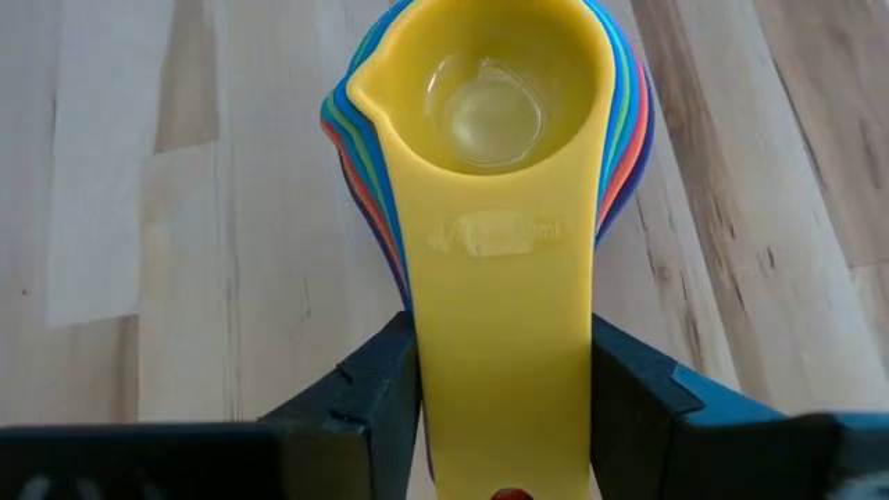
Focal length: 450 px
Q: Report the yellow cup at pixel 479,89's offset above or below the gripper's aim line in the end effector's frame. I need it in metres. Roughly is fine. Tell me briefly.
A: Move 0.05 m up.
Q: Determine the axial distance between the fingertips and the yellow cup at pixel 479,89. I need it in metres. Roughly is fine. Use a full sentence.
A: Depth-wise, along the approach, the yellow cup at pixel 479,89 lies in front of the fingers by 0.02 m.
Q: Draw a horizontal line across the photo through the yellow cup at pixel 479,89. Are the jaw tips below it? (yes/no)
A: Yes.
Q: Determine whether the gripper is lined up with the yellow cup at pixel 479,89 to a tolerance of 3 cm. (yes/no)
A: No
